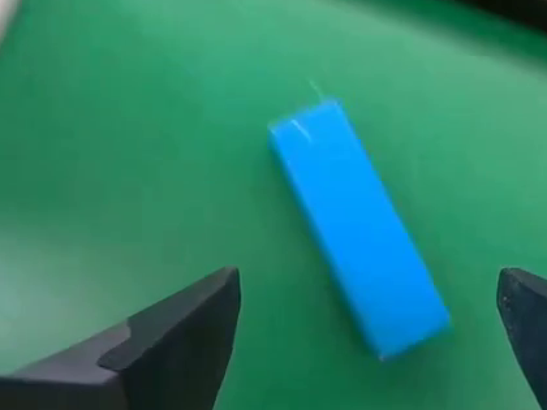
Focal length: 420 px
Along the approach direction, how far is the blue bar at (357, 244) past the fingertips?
9 mm.
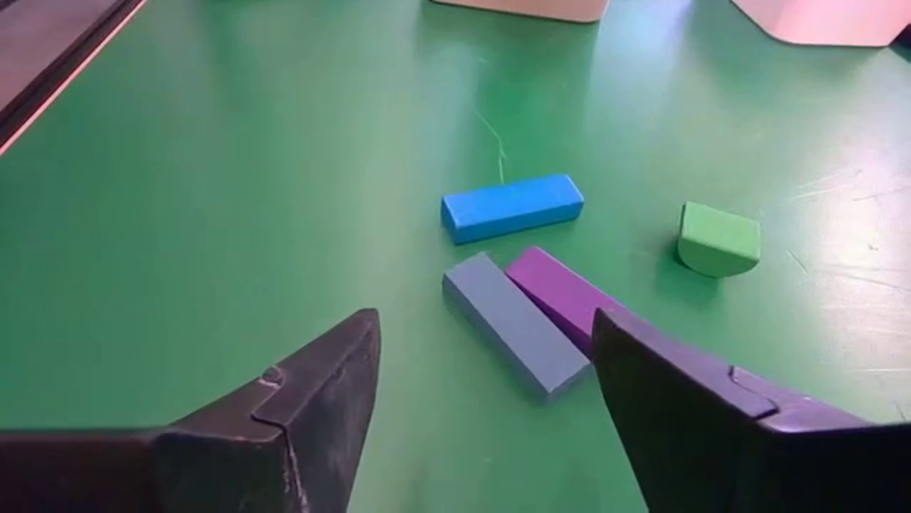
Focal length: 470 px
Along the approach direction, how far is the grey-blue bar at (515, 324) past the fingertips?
83 mm.
